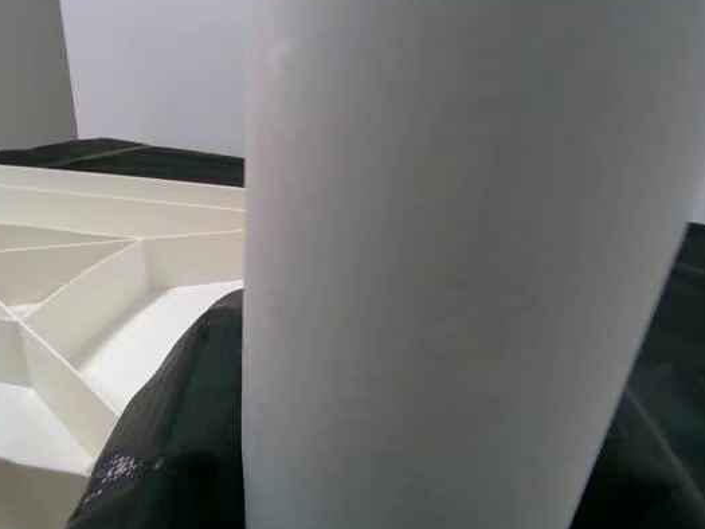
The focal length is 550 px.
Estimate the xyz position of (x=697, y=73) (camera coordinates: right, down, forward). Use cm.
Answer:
(2.8, -1.6, 4.5)

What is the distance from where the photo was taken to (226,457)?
0.06 meters

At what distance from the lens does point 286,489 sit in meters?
0.06

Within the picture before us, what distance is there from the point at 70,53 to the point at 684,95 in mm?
855

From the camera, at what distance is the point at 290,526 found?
2.18 inches

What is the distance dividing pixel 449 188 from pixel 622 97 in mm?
15

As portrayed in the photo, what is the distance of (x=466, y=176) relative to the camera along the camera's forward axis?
4.4 cm

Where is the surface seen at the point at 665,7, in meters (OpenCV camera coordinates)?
(0.023, -0.019, 0.041)

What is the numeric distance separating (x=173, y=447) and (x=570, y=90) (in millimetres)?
49

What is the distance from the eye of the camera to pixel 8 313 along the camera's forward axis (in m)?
0.23

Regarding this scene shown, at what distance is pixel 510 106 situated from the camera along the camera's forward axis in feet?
0.14

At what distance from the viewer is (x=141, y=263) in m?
0.29

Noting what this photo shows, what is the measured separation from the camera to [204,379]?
0.205 feet
